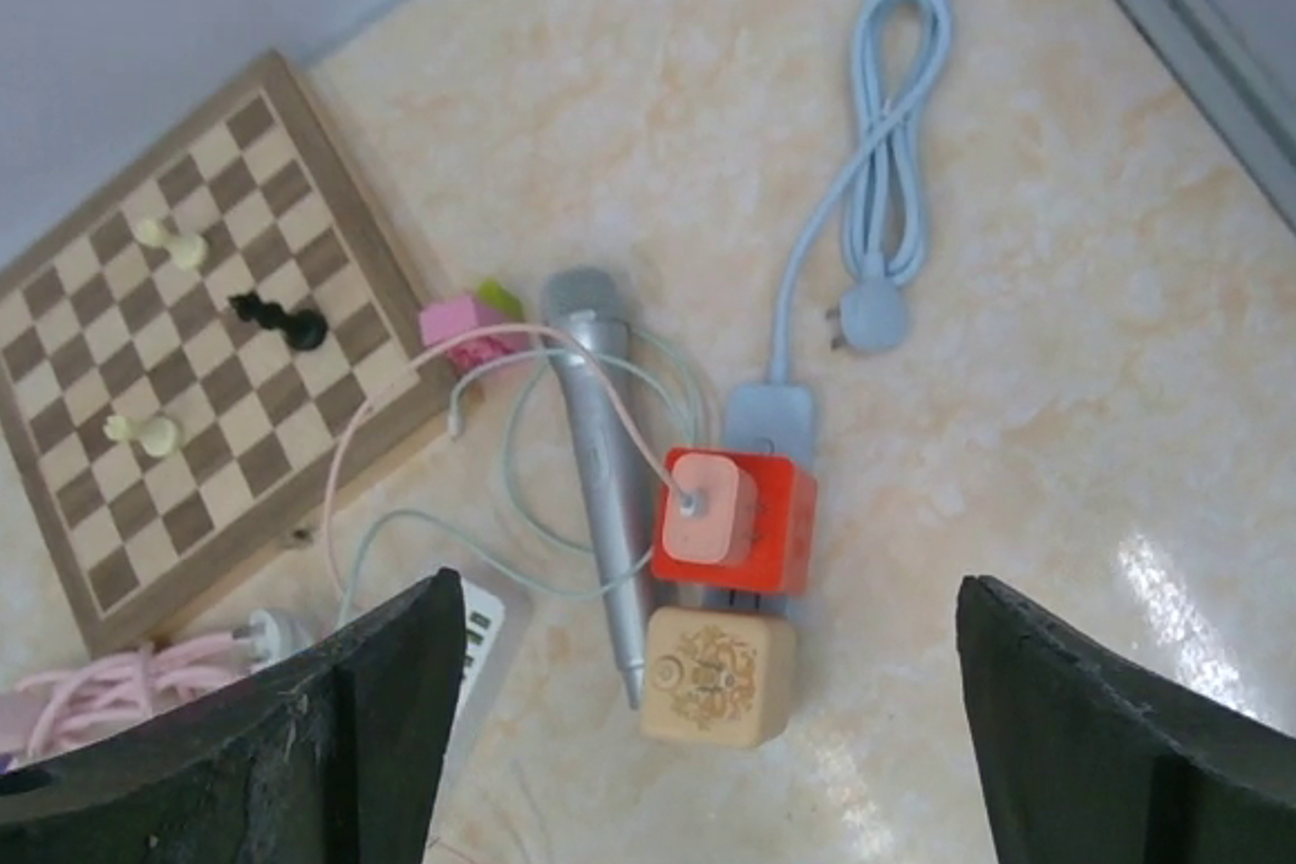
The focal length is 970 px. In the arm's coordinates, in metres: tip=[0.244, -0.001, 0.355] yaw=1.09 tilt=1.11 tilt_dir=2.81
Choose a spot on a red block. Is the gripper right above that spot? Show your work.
Red block: pixel (782, 533)
Spot straight below the gripper: (914, 648)
Error right in the image ≈ -0.047 m
Error up in the image ≈ 0.047 m
Image right, in the arm's axes = (cos(yaw), sin(yaw)) = (cos(1.09), sin(1.09)) = (0.462, 0.887)
Image up, in the arm's axes = (-sin(yaw), cos(yaw)) = (-0.887, 0.462)
Move = error right × image right + error up × image up = -0.047 × (0.462, 0.887) + 0.047 × (-0.887, 0.462) = (-0.063, -0.020) m
Target = tip + move = (0.244, -0.001) + (-0.063, -0.020) = (0.181, -0.021) m
Distance to move = √((-0.063)² + (-0.020)²) = 0.066 m
Lined up (within 0.02 m)? 0.066 ≥ 0.02, so no
